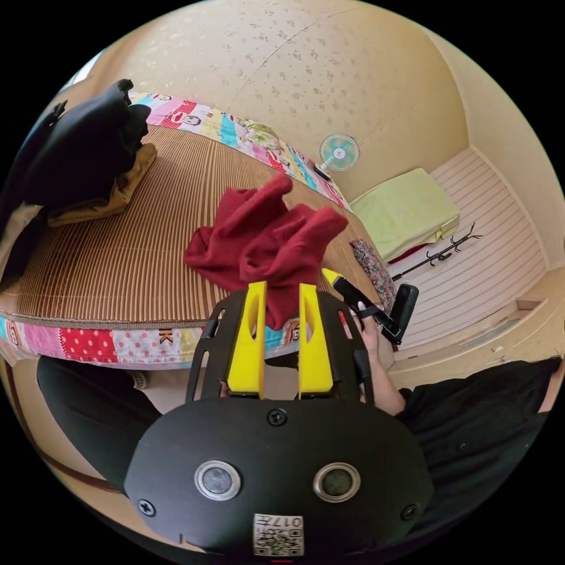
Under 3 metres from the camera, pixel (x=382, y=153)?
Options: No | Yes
Yes

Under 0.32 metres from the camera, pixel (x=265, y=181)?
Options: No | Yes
No

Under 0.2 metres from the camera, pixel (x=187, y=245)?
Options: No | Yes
No

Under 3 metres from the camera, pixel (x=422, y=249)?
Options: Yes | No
Yes

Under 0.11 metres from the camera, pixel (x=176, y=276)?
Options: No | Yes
No

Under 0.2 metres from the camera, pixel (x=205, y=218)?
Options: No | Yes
No

